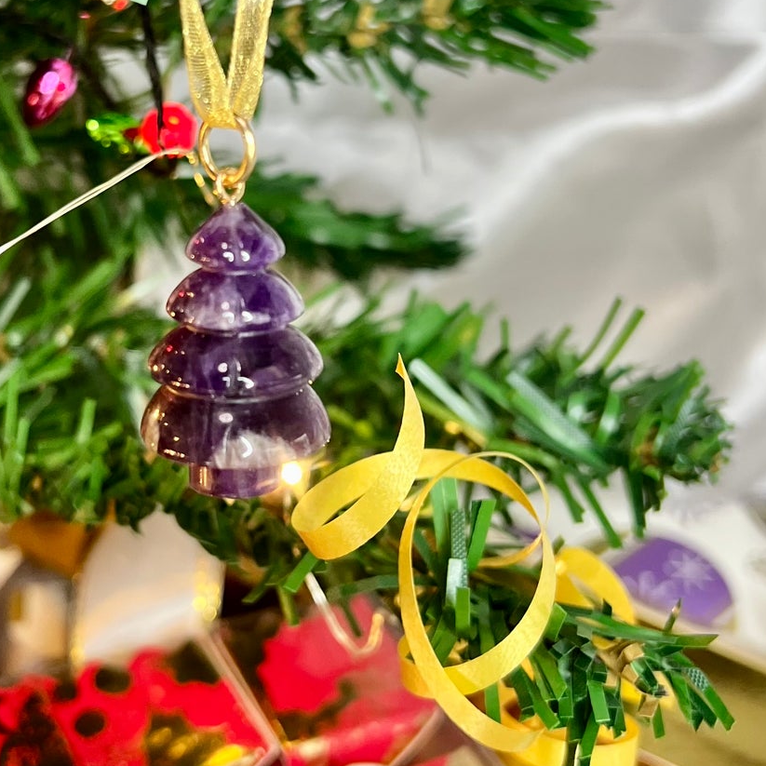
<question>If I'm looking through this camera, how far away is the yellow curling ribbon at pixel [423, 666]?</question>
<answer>200 mm</answer>
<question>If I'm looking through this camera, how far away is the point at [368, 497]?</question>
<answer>202 mm</answer>
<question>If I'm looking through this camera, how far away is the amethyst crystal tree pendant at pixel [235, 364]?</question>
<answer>202 mm</answer>
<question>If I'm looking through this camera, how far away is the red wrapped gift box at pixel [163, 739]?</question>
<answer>255 mm</answer>
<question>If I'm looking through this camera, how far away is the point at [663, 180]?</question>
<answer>361 mm</answer>
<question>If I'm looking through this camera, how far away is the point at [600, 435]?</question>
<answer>227 mm</answer>
